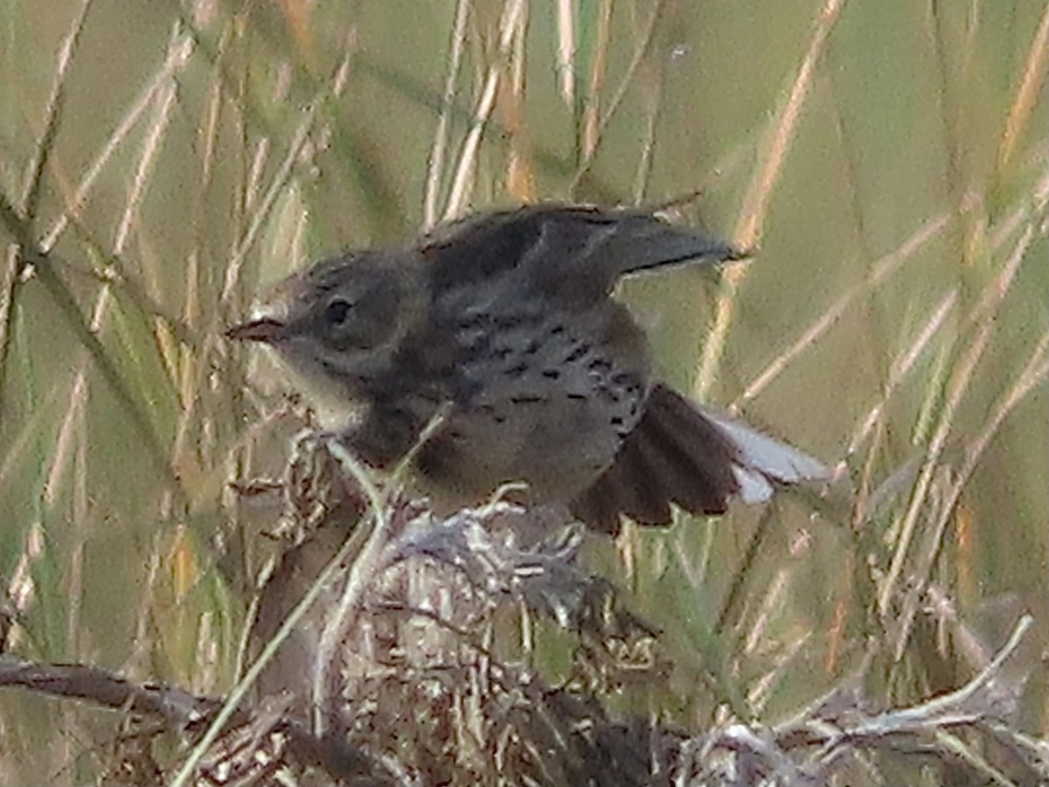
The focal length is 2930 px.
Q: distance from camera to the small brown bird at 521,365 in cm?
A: Roughly 65.9 centimeters
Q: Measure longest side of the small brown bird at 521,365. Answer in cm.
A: Roughly 13.0 centimeters
